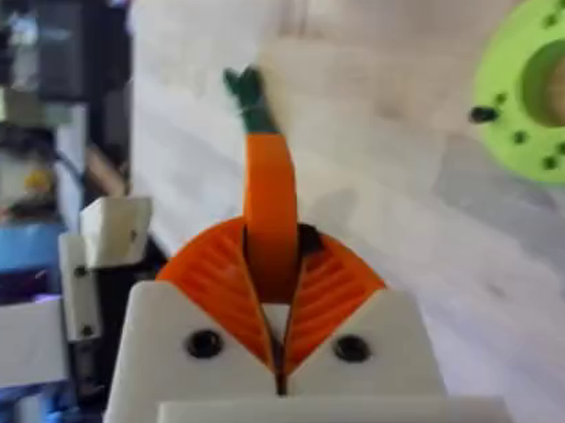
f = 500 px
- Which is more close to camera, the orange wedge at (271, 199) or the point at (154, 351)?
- Looks like the point at (154, 351).
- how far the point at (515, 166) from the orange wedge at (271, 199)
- Close to 12.5 centimetres.
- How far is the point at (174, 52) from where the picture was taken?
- I'd say 70.9 centimetres.
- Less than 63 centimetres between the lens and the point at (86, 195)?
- nope
